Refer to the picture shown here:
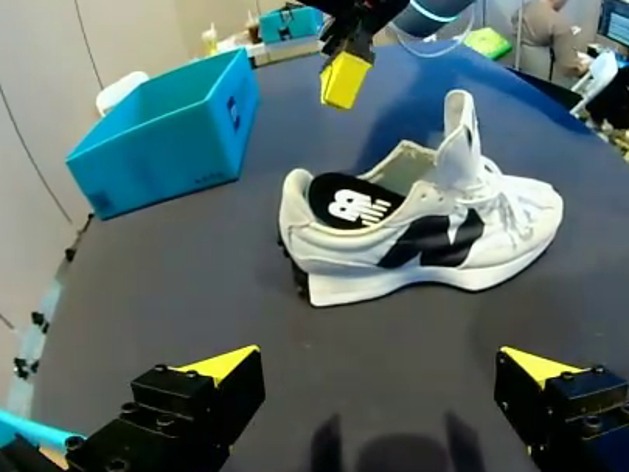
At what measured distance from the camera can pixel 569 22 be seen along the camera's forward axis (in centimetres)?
113.6

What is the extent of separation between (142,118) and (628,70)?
108.70 inches

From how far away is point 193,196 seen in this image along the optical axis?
506 mm

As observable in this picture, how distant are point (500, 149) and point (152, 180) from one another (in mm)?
552

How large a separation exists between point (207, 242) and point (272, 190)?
4.73 inches

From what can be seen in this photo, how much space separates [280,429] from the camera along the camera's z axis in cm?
23.9

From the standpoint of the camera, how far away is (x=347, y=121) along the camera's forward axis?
573 millimetres

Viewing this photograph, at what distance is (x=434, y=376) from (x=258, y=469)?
16.7 cm

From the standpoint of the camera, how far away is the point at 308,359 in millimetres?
279

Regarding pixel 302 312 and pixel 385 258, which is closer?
pixel 385 258

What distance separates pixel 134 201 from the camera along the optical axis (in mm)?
511

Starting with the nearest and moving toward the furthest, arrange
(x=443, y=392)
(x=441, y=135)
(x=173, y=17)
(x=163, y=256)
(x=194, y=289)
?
(x=443, y=392), (x=194, y=289), (x=163, y=256), (x=441, y=135), (x=173, y=17)

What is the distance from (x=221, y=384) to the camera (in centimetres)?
7.9

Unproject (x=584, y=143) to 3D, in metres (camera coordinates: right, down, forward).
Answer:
(0.451, -0.161, 0.403)

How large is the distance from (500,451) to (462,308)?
5.44 inches

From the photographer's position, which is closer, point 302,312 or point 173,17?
point 302,312

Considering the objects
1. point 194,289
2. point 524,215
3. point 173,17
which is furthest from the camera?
point 173,17

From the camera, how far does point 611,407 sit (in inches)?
1.91

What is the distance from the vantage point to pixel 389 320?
28.8cm

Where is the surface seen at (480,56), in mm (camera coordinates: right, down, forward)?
(459, -529, 761)

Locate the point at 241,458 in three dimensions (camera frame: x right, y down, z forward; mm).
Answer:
(-71, 183, 225)

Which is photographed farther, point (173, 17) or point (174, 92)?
point (173, 17)

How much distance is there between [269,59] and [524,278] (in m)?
2.09
